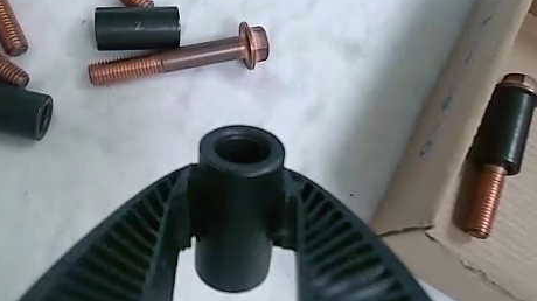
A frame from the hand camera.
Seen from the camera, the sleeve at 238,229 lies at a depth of 12.1 cm.
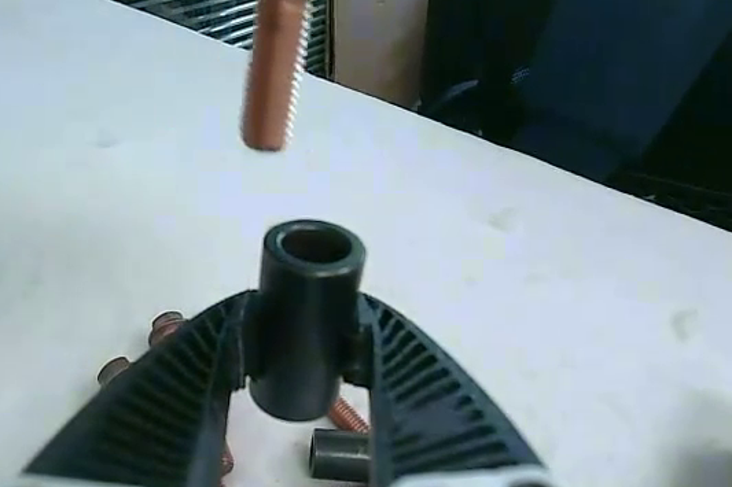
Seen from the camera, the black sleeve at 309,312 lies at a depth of 11.6 cm.
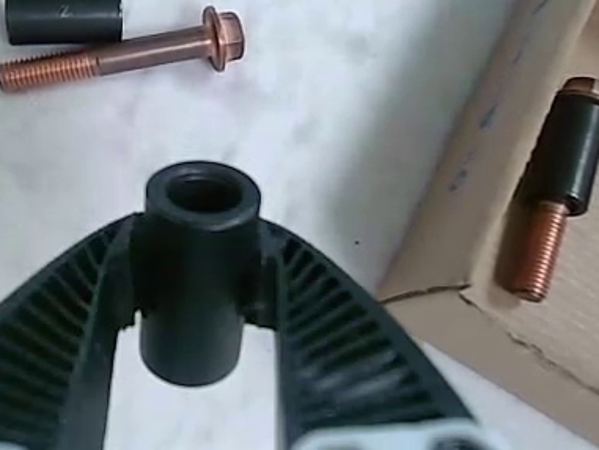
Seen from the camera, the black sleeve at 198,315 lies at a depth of 12.3 cm.
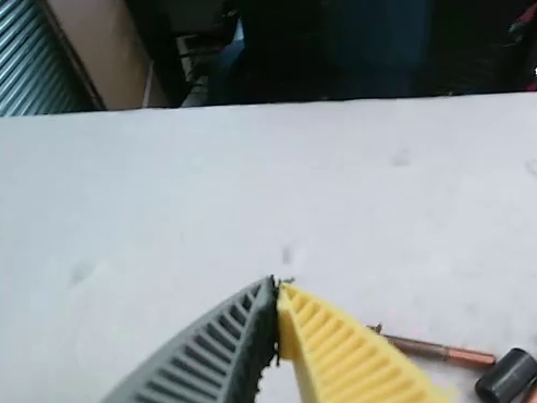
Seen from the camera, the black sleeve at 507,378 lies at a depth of 25.1 cm.
